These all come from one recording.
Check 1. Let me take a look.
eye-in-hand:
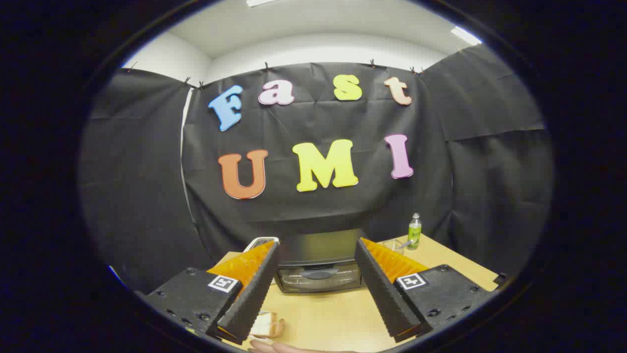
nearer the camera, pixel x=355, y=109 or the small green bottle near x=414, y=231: the small green bottle near x=414, y=231
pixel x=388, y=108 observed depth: 942 millimetres
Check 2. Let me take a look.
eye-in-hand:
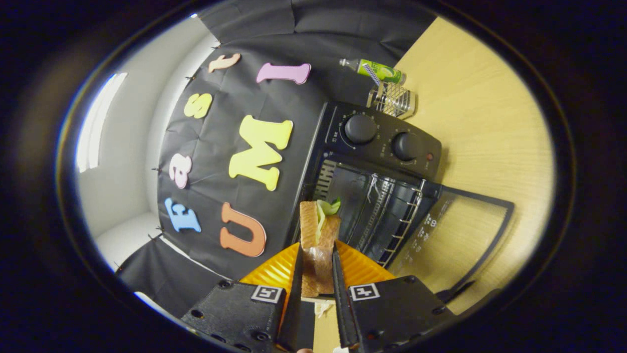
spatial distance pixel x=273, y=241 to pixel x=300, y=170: 415 millimetres
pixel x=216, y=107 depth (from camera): 793 millimetres
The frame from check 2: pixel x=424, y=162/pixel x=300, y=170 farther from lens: pixel x=300, y=170
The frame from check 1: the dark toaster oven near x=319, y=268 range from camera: 390 millimetres
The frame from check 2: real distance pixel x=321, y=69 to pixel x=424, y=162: 789 millimetres
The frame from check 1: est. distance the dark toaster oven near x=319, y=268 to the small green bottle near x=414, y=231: 473 millimetres
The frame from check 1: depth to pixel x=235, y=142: 925 millimetres
